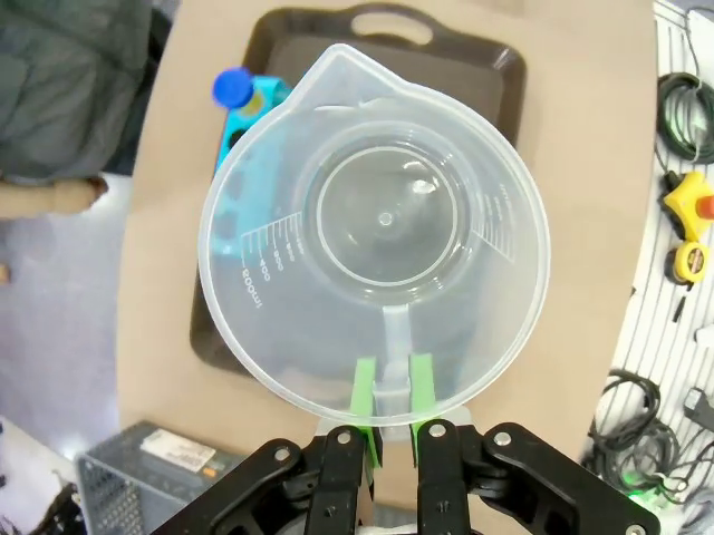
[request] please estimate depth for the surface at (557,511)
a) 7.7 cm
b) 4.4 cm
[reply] a) 7.7 cm
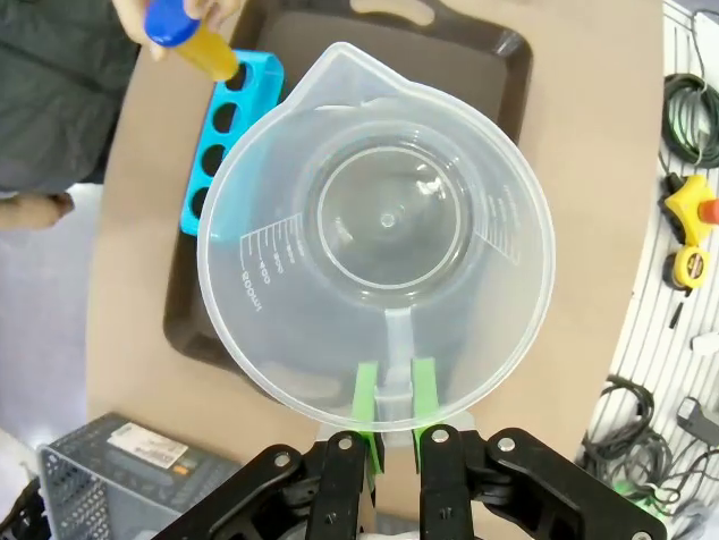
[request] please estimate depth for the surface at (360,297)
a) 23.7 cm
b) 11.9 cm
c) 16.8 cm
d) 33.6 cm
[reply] c) 16.8 cm
